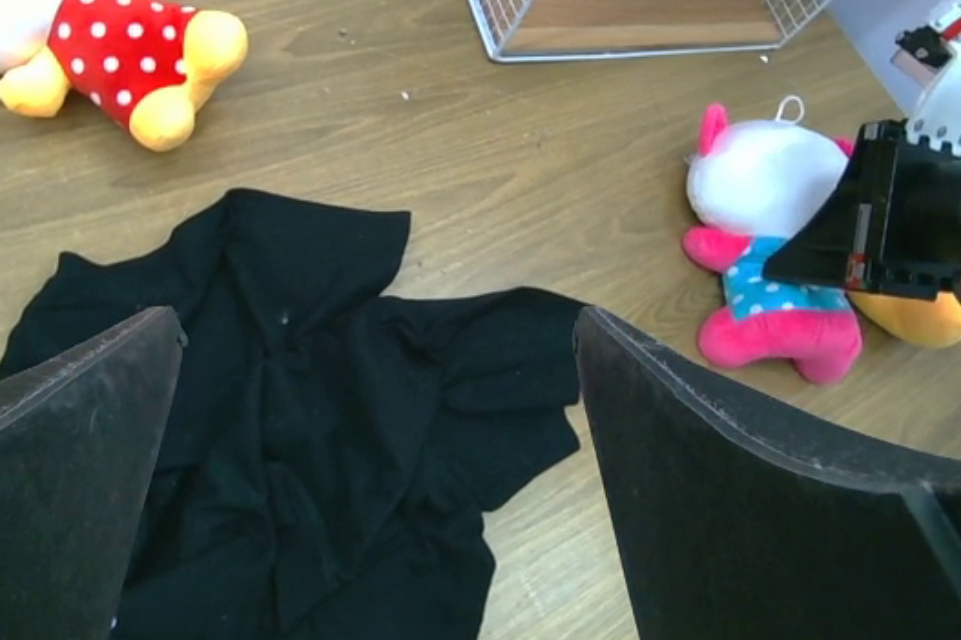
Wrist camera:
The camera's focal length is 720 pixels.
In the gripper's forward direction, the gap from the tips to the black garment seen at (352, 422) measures 8.8 centimeters.
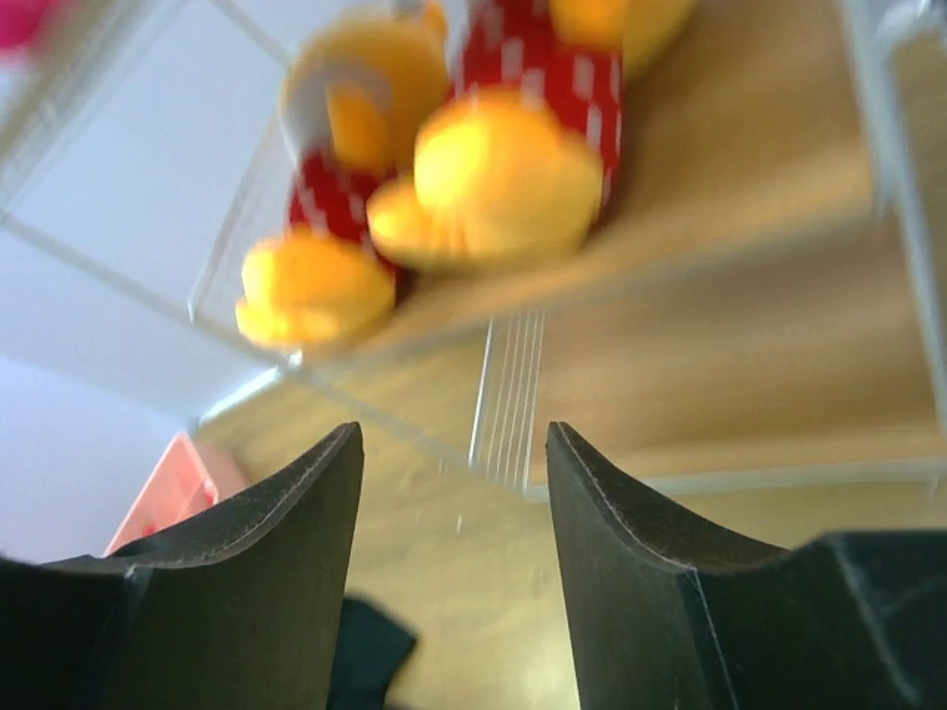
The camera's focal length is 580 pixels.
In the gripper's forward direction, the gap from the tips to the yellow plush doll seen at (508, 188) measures 6.7 centimeters.
